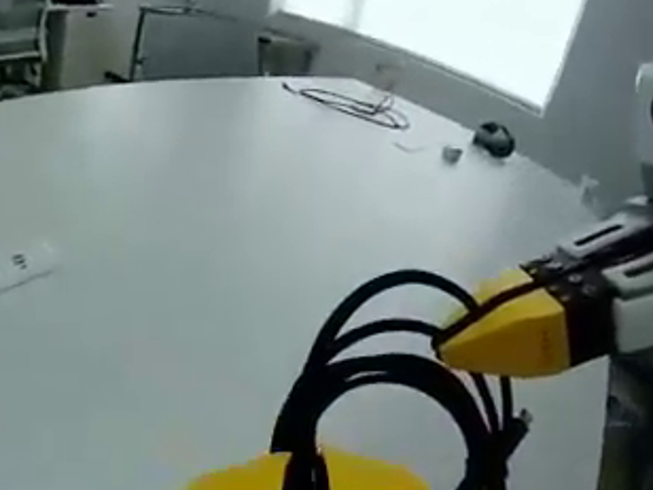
the white table at (166,196) z distance from camera:
583 millimeters
est. distance the surface at (15,7) to the white table at (166,196):
2817 millimeters
range to the surface at (308,344):
421 millimeters
